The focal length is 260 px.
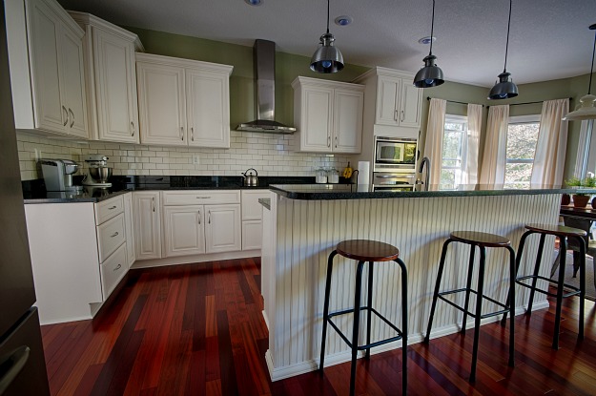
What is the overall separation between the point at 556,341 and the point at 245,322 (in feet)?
7.16

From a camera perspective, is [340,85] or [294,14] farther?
[340,85]

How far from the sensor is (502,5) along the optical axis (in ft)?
8.19

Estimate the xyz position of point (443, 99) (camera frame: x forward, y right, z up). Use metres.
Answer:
(4.70, 2.67, 1.80)

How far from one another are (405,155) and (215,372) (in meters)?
3.51

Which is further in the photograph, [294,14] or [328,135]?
[328,135]

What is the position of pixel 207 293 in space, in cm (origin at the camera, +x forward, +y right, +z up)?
(242, -86, -90)

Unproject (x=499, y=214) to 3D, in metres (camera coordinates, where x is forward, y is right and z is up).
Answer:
(1.98, 1.56, -0.13)

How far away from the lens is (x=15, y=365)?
582 mm

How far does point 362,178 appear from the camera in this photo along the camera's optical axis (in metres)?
1.96

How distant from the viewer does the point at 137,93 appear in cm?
289

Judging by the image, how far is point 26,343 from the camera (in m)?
0.70

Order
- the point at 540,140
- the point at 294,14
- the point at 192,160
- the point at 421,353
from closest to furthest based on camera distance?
the point at 421,353 < the point at 294,14 < the point at 192,160 < the point at 540,140

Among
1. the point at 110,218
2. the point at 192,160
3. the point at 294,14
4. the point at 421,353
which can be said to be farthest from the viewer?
the point at 192,160

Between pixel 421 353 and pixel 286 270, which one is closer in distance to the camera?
pixel 286 270

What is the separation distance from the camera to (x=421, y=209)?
171 centimetres

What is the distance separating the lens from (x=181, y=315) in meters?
2.05

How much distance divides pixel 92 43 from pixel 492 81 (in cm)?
600

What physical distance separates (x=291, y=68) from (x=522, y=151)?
4.55 metres

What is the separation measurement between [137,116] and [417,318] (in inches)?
132

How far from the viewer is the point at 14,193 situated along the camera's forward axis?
0.70 meters

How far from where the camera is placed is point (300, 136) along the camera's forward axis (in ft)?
11.8

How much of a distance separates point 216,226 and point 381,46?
10.4 ft
